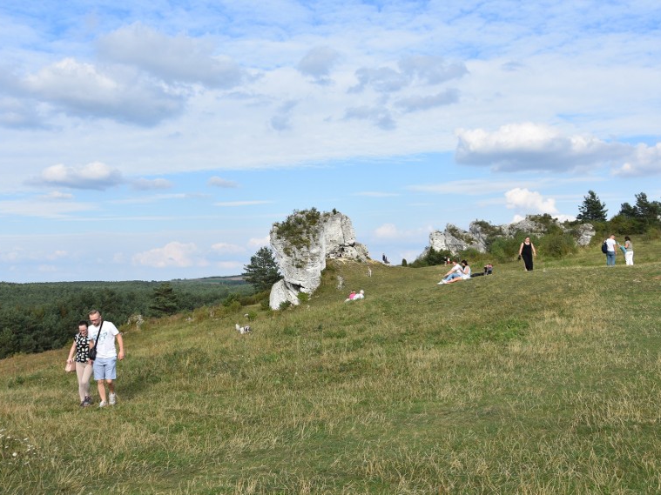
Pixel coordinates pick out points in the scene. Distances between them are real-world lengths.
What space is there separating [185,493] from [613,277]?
19.8 meters

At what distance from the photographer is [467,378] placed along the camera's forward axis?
11411 millimetres

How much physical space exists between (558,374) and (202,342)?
577 inches

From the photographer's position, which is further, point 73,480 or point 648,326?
point 648,326

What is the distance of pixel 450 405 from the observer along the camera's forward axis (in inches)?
370

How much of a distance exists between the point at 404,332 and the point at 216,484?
39.5ft

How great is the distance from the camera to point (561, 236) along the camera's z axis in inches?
1687

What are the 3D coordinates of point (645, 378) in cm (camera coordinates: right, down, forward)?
(565, 236, 979)

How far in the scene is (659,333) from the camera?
13610 mm

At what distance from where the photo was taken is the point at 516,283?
22150 millimetres

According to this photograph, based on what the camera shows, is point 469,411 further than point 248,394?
No

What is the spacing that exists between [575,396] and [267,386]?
661 centimetres

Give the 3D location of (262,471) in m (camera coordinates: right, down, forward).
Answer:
(-0.81, 2.68, 6.55)

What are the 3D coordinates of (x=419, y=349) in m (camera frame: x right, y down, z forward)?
(2.47, 2.84, 15.22)

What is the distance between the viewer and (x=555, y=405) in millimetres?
8746

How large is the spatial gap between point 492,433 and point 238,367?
29.9 feet

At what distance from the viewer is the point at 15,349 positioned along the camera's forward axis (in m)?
73.9

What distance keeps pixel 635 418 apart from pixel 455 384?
382 cm

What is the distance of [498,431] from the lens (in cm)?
762

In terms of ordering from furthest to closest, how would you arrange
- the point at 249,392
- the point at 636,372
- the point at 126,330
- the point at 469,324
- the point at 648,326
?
the point at 126,330 → the point at 469,324 → the point at 648,326 → the point at 249,392 → the point at 636,372

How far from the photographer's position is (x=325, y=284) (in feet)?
133

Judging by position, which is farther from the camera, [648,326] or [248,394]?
[648,326]

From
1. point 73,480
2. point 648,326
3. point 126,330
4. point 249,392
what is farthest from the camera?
point 126,330
